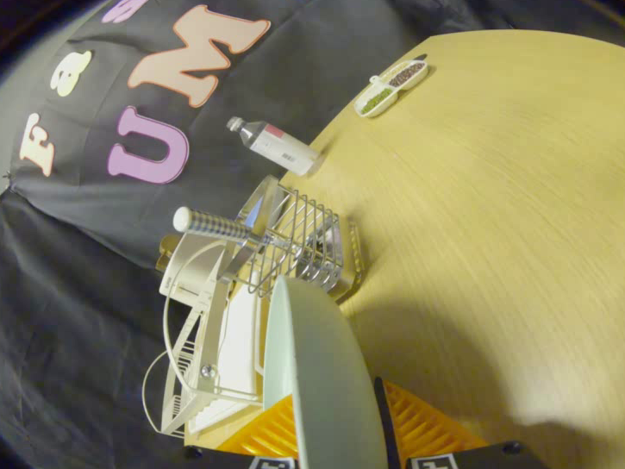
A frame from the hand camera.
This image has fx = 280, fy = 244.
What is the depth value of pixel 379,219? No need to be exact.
About 26cm.

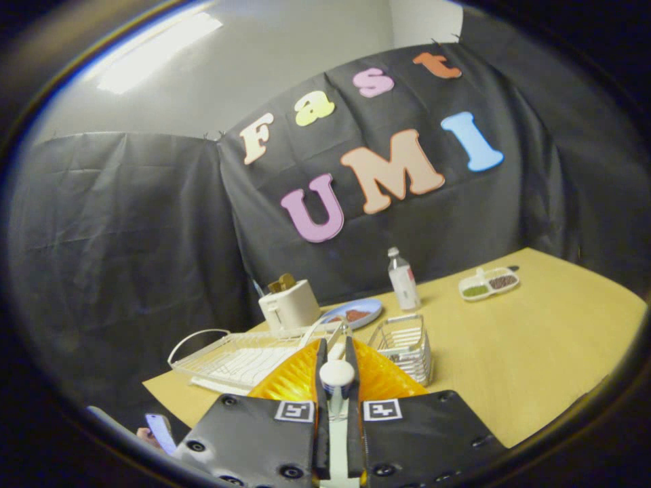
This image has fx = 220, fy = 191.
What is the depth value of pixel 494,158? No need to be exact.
About 63cm.

